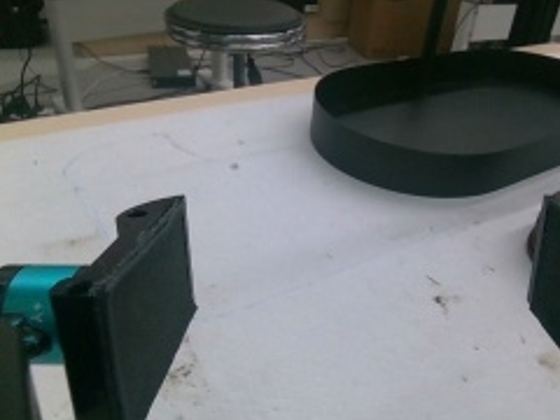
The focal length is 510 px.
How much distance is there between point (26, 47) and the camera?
2400mm

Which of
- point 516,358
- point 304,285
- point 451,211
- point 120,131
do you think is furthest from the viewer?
point 120,131

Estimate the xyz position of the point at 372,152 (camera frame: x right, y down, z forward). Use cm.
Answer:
(5.6, -3.4, 30.5)

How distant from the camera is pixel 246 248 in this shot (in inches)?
10.12

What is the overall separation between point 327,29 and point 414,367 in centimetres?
274.8

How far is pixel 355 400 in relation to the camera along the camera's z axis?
0.599ft

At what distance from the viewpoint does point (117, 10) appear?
174.6 centimetres

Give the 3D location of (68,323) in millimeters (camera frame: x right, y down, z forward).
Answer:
(-30, 16, 74)

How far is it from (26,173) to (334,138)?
186 millimetres

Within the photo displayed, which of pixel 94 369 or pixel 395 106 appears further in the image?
pixel 395 106

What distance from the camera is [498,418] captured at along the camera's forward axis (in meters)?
0.177

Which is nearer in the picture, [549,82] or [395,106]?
[395,106]

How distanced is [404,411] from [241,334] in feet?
0.233

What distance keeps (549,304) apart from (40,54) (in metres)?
2.571

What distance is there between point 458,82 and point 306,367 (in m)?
0.367

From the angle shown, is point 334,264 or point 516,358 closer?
point 516,358

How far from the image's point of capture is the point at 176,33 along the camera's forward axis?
3.625 ft

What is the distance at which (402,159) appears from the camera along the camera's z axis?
298 millimetres

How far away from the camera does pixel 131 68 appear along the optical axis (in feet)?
7.460

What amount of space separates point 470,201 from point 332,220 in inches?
3.60

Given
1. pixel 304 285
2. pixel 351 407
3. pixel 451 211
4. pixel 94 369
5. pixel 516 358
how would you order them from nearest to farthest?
pixel 94 369
pixel 351 407
pixel 516 358
pixel 304 285
pixel 451 211

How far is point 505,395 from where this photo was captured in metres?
0.186

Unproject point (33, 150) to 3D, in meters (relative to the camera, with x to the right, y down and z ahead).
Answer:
(-0.155, -0.037, 0.333)
